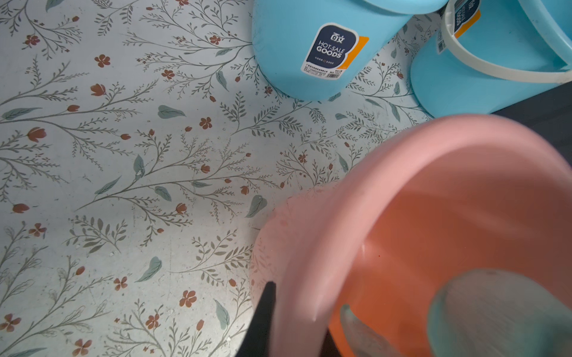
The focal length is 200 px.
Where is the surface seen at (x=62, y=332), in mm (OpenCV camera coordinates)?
(-207, 134, 185)

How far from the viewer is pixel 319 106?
1.086 feet

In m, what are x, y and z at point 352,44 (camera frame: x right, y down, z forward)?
(0.068, -0.128, 0.205)

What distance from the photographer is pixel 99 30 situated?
0.850 feet

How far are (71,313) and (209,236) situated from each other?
135 mm

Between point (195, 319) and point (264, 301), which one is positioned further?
point (195, 319)

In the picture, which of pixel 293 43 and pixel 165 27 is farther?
pixel 165 27

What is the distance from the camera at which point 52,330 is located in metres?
0.184

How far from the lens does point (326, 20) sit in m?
0.185

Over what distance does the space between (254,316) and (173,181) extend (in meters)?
0.215

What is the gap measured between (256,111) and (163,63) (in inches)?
5.40

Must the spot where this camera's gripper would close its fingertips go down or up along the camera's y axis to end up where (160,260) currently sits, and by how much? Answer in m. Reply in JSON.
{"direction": "down", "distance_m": 0.034}

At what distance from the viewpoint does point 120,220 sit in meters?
0.218

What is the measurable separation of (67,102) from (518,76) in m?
0.554

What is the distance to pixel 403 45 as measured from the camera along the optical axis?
0.433m

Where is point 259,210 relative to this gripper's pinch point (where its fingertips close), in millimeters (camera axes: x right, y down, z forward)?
(-34, -11, 167)

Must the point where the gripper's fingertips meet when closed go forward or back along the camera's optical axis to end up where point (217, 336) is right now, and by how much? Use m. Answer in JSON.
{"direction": "forward", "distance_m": 0.122}

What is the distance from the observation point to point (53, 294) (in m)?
0.190

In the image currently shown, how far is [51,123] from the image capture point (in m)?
0.221

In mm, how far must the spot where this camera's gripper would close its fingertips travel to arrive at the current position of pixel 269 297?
17

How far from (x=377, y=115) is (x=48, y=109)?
45.4 centimetres

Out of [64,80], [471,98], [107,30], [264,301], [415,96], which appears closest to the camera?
[264,301]

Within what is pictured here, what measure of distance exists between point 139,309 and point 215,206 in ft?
0.395

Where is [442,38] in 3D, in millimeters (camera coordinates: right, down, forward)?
(259, -218, 331)

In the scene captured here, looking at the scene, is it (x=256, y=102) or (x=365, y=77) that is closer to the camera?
(x=256, y=102)

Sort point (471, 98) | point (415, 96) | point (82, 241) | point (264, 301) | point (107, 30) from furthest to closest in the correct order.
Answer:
point (415, 96) → point (471, 98) → point (107, 30) → point (82, 241) → point (264, 301)

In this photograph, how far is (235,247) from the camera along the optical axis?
24.4 centimetres
